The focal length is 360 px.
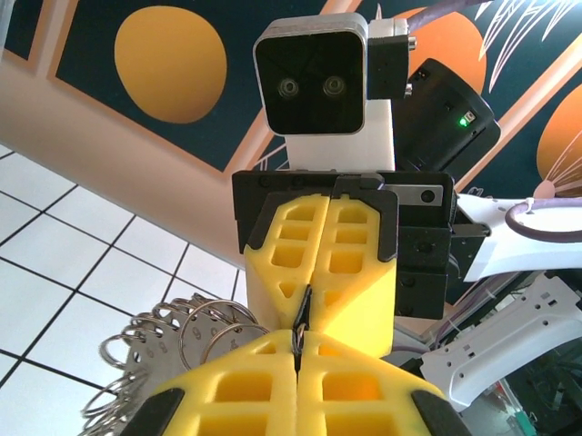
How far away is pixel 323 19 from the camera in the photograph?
0.455 feet

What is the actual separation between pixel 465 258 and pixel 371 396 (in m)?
0.23

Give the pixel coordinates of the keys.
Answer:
[158, 353]

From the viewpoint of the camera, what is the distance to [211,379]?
68mm

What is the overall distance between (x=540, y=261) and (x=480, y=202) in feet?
0.24

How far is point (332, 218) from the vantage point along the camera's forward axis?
13.3cm

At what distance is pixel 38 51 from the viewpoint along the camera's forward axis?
56.1cm

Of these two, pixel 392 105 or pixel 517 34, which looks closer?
pixel 392 105

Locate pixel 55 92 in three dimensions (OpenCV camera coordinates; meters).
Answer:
(-0.387, -0.212, 0.590)

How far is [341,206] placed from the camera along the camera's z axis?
13.8 centimetres

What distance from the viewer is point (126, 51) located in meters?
0.56

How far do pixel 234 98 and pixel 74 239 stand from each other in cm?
32.6

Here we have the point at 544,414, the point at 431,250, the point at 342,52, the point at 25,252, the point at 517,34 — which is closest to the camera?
the point at 342,52

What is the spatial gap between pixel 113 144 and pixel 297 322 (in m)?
0.64

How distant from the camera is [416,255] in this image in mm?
167

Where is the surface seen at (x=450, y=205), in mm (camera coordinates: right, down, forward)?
(74, -7, 165)

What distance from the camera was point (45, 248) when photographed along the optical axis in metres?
0.46

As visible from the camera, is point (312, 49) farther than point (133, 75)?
No
